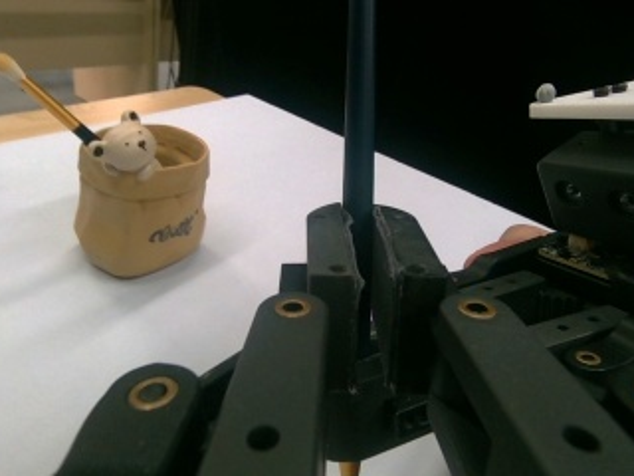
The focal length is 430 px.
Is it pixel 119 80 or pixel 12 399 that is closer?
pixel 12 399

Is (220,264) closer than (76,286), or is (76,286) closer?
(76,286)

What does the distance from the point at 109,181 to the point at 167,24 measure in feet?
5.815

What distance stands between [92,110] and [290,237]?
1.103ft

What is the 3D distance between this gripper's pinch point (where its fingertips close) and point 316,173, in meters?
0.360

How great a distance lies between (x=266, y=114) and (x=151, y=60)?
4.771ft

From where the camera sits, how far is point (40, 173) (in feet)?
1.167

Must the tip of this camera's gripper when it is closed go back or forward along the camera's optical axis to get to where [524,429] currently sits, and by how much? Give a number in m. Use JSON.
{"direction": "back", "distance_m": 0.063}

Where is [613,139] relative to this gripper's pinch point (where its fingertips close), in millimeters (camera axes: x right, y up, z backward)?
(77, 31, -13)

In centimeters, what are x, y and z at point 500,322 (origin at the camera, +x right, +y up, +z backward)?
(3.1, -1.4, -7.2)

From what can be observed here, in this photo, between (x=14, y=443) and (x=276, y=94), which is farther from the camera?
(x=276, y=94)

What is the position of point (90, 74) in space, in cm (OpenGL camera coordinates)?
(-95.1, 68.6, -178.8)

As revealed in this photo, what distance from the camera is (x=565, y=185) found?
0.442 ft

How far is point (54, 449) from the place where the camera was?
0.615 ft

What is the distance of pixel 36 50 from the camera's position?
56.55 inches

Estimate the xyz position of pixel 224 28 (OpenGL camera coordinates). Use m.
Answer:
(-0.280, 0.637, -1.303)

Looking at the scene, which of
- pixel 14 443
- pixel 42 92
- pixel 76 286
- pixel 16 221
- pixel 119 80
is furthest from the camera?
pixel 119 80

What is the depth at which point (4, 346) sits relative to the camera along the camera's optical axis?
8.74 inches

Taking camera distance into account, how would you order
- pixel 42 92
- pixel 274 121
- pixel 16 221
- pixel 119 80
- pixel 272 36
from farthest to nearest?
pixel 119 80 > pixel 272 36 > pixel 274 121 > pixel 16 221 > pixel 42 92

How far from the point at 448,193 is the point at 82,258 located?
1.234 feet

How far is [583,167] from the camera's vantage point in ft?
0.408

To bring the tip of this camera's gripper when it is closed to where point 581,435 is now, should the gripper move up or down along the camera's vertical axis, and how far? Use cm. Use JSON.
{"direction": "down", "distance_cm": 2.0}

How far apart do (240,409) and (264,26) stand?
1273 mm

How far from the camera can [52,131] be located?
45.9 cm

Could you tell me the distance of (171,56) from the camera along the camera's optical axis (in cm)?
179.7

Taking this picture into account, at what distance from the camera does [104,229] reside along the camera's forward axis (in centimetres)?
26.0

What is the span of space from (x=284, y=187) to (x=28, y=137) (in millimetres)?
270
